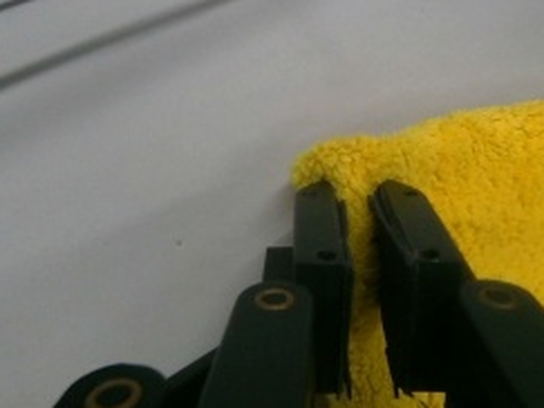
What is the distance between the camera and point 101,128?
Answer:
4.6 inches
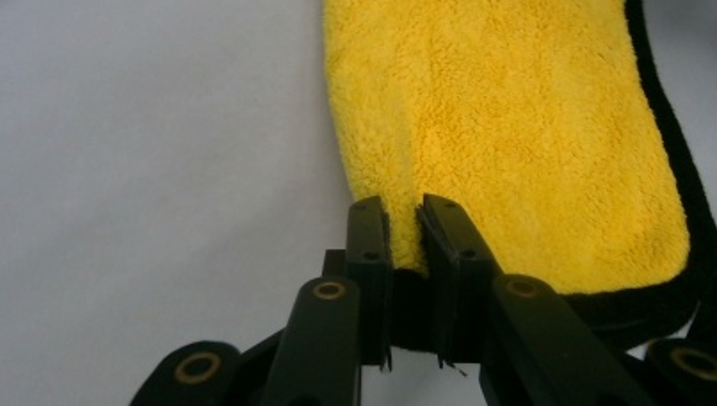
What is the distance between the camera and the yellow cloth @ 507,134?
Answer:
5.9 inches
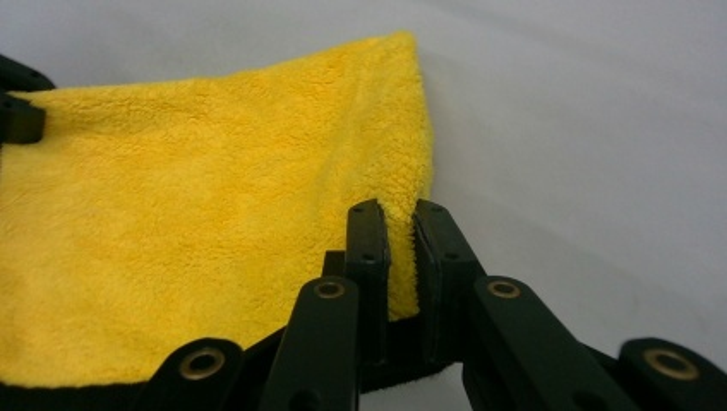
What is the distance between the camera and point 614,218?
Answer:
5.3 inches
